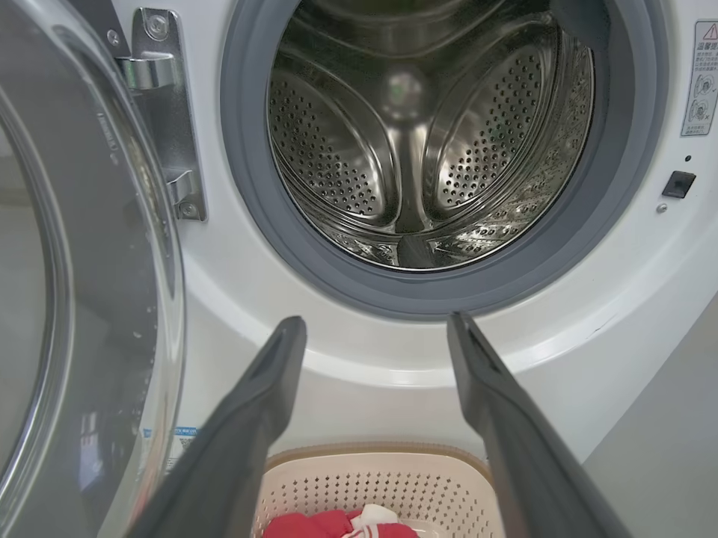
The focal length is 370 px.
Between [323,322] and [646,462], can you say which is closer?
[323,322]

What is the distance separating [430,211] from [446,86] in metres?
0.205

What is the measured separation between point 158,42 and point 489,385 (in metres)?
0.255

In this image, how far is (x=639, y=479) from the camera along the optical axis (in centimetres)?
52.6

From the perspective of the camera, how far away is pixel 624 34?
21.8 cm

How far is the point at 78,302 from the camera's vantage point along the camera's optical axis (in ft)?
0.596

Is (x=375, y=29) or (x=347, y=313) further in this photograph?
(x=375, y=29)

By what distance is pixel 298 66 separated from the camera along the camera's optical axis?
0.493m

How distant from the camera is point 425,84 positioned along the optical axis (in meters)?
0.525

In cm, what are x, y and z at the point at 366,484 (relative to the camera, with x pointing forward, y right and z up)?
(43.2, 0.8, -24.9)

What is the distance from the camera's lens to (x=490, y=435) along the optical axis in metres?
0.073

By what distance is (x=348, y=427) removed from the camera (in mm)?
416

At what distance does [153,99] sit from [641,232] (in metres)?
0.381

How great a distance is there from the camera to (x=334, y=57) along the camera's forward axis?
49.5 centimetres

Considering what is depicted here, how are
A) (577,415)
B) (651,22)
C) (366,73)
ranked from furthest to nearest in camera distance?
(366,73)
(577,415)
(651,22)

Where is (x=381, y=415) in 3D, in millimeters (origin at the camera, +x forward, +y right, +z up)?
(408, 24, -160)

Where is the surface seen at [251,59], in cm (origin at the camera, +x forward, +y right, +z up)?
(22.6, -6.5, 12.8)

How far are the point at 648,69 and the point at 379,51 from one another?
0.355m

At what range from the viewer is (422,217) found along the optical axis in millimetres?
651

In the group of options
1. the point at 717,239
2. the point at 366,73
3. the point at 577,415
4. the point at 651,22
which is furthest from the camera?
the point at 366,73

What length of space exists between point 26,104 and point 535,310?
14.80 inches

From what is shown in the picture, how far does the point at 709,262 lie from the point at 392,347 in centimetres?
29.6

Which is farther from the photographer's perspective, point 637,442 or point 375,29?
point 637,442
